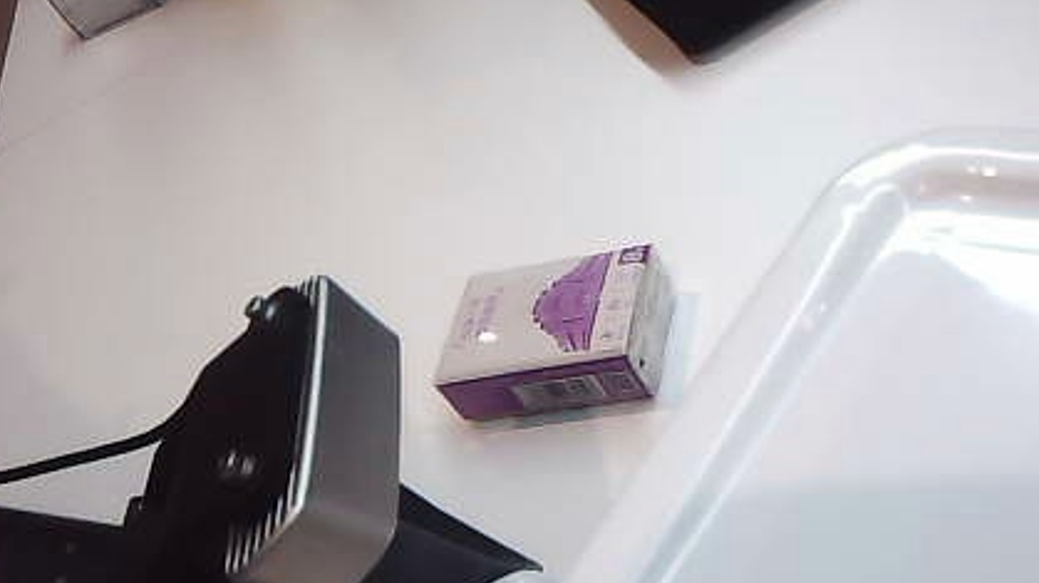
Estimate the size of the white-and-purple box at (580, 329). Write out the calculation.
True span ≈ 8.1 cm
Edge pixels: (445, 349), (671, 317)
Apparent span = √((671 - 445)² + (349 - 317)²) = 228 px
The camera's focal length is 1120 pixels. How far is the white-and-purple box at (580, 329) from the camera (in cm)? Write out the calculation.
Depth = focal length × true span / apparent span = 1120 × 8.1 / 228 = 39.8 cm
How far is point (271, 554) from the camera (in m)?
0.21
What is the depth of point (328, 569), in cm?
21.7
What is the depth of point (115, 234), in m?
0.64
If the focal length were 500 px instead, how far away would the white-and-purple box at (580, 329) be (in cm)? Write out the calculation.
Depth = focal length × true span / apparent span = 500 × 8.1 / 228 = 17.8 cm
